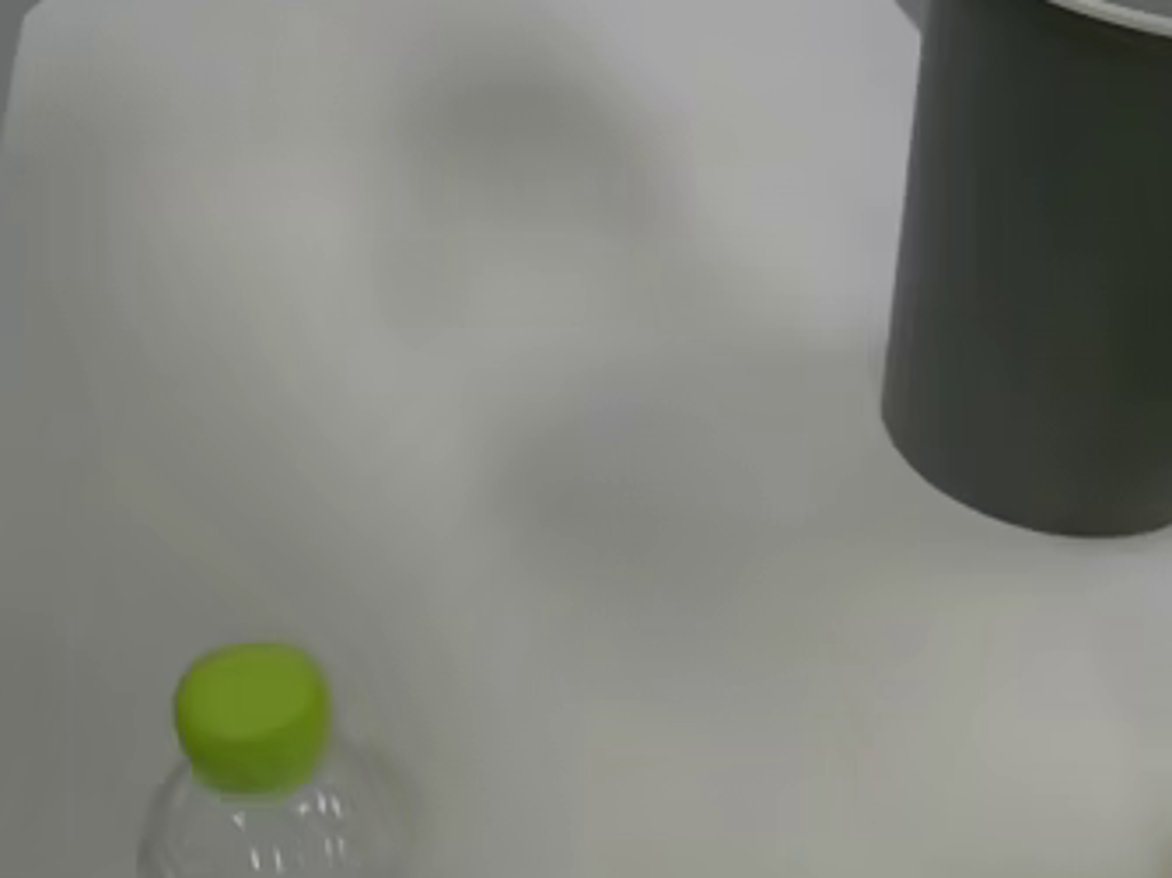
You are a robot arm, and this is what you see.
Input: Quick one: is the lime-green cap under 10 millimetres wide?
Output: nope
Input: Give me the direct distance from the bottle near (281, 869) to the lime-green cap near (239, 722). [millimetres] No need to be exact. Write numbers in words.
Output: thirty-five millimetres
